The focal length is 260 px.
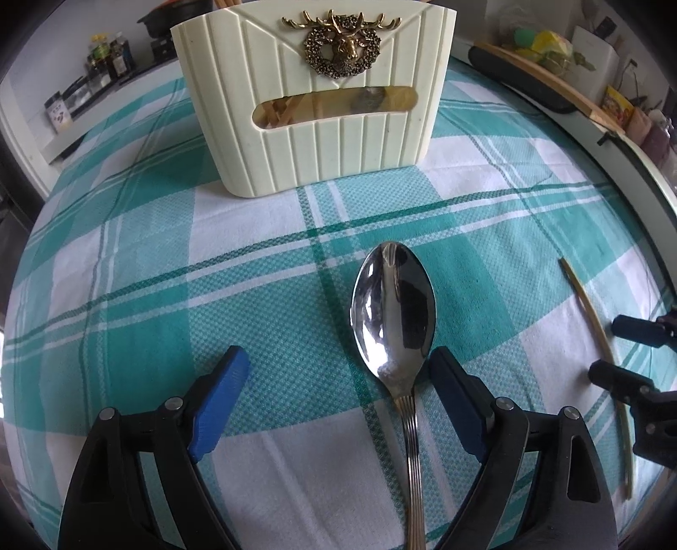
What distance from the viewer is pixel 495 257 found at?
0.142 m

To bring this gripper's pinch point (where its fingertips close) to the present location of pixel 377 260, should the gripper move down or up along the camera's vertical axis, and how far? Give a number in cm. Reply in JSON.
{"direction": "up", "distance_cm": 4.4}

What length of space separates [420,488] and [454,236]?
0.140 metres

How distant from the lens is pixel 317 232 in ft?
0.491

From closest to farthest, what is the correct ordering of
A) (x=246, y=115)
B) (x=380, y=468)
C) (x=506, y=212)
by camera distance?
1. (x=380, y=468)
2. (x=246, y=115)
3. (x=506, y=212)

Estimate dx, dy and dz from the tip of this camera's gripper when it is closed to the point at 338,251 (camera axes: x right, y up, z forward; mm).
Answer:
(2, 50, 13)

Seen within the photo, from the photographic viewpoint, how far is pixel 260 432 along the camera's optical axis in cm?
9.9

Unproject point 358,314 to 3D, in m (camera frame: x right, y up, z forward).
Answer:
(0.010, -0.015, 0.115)

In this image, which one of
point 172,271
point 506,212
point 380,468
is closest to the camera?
point 380,468

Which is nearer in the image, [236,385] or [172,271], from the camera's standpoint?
[236,385]

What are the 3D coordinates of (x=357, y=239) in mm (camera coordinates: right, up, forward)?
(12, 23, 147)

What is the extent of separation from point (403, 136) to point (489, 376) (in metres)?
0.155

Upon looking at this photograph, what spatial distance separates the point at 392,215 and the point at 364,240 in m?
0.028

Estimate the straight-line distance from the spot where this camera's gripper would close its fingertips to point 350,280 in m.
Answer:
0.036

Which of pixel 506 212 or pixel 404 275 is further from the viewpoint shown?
pixel 506 212

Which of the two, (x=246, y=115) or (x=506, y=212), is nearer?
(x=246, y=115)

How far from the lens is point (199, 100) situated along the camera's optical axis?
0.100 m

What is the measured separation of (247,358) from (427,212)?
0.135 metres

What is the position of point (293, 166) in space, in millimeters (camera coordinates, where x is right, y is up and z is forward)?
(-27, 71, 153)

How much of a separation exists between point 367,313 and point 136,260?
159mm

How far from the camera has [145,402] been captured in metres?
0.101

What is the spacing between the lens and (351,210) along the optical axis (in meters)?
0.158

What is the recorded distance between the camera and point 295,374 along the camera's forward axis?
0.368ft

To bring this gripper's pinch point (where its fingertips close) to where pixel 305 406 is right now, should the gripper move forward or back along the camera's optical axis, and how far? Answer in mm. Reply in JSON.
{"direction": "back", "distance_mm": 25}

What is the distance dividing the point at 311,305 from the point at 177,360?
0.078 metres

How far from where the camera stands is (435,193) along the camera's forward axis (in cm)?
16.6

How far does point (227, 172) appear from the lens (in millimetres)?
148
